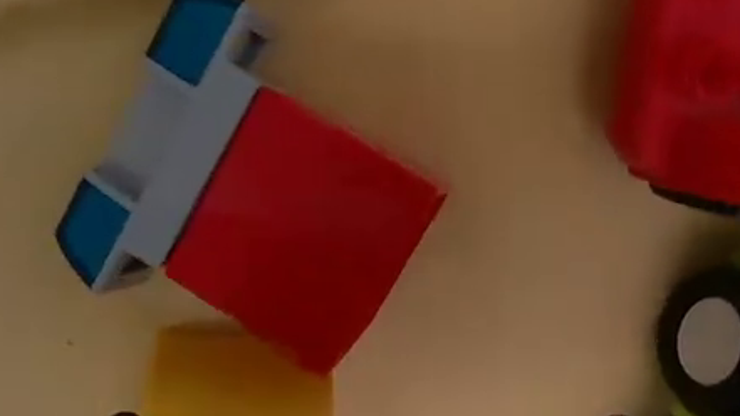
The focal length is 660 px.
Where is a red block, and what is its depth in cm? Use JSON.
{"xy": [306, 225], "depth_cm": 9.7}
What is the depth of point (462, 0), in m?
0.119
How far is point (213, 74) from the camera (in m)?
0.098
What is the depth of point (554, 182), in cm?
13.2
